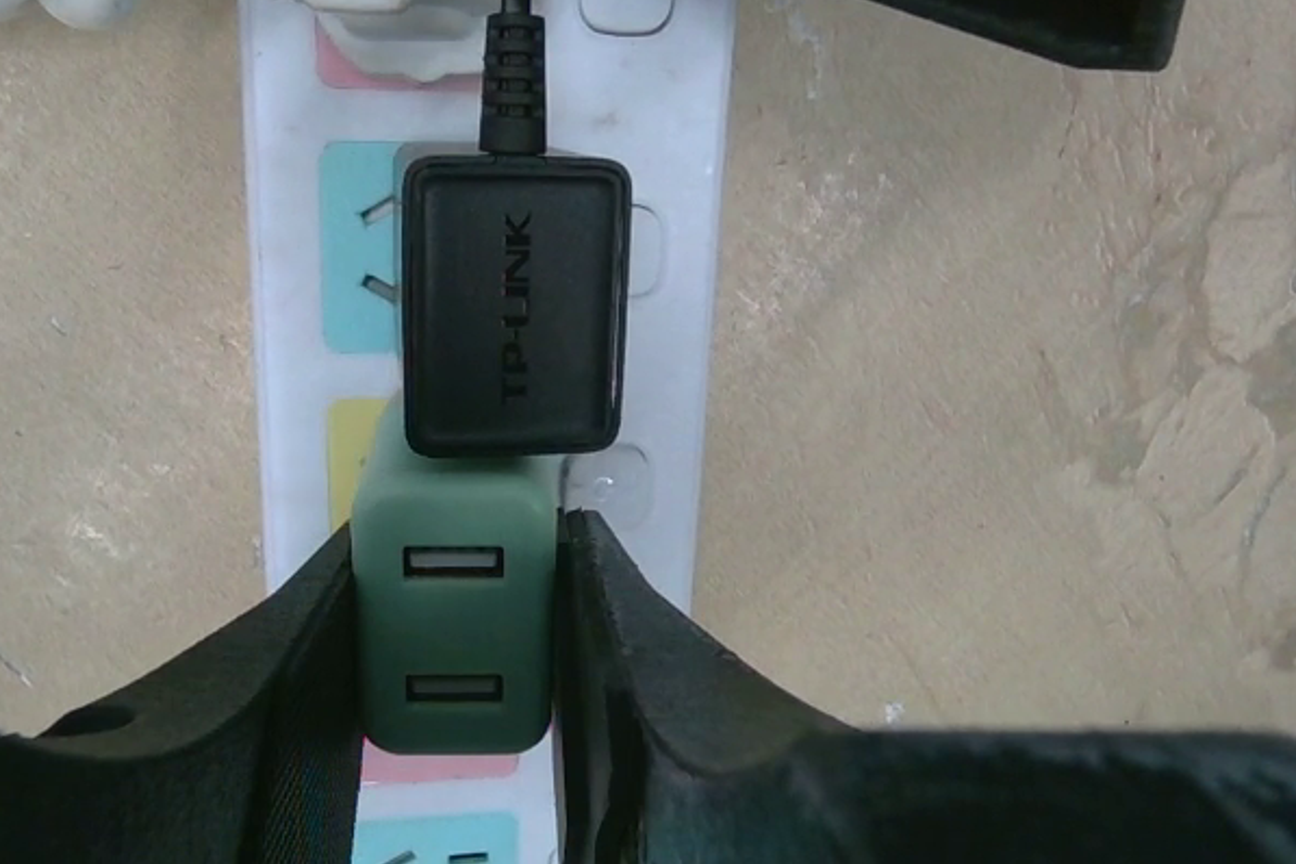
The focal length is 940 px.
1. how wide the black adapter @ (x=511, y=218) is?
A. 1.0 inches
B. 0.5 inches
A
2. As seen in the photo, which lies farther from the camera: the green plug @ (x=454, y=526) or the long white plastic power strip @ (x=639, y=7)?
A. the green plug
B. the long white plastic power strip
B
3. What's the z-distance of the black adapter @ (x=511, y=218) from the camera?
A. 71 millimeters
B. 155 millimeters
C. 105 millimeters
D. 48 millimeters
C
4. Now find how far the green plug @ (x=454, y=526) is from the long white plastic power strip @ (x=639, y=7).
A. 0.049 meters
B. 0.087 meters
B
